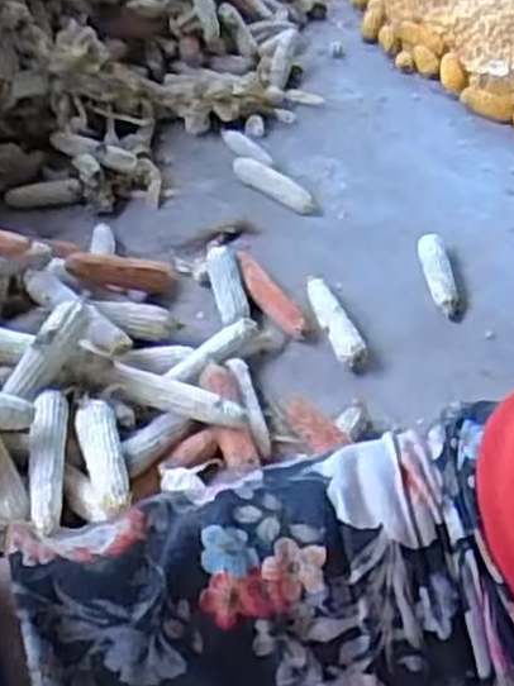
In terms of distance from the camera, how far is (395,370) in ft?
4.313

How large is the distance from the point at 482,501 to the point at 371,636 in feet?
0.198

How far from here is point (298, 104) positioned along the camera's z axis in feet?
6.513

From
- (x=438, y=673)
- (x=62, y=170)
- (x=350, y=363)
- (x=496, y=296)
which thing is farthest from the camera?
(x=62, y=170)

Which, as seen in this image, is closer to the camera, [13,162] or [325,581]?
[325,581]

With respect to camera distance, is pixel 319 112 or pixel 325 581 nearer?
pixel 325 581

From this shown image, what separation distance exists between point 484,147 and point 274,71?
51.2cm

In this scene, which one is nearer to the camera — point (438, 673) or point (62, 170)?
point (438, 673)

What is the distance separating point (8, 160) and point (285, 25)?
0.985 m

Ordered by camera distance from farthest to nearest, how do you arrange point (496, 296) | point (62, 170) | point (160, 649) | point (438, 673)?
point (62, 170) → point (496, 296) → point (438, 673) → point (160, 649)

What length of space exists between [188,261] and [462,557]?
1.219m

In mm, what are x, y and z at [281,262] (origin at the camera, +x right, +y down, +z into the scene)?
(41, -129, 1482)

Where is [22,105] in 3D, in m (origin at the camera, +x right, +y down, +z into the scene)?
(-0.424, -0.433, 1.720)

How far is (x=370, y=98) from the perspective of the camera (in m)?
2.046

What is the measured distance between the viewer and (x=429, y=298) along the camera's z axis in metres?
1.434

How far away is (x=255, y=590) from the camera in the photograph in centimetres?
31.3

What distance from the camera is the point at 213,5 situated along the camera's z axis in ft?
7.194

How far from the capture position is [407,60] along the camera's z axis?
7.208 feet

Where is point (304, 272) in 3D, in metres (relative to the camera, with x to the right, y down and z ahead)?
(0.077, -0.112, 1.468)

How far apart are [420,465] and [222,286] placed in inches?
41.45

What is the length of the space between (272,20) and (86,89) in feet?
2.638

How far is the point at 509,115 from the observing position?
6.359 feet

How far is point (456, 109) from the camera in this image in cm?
199.9
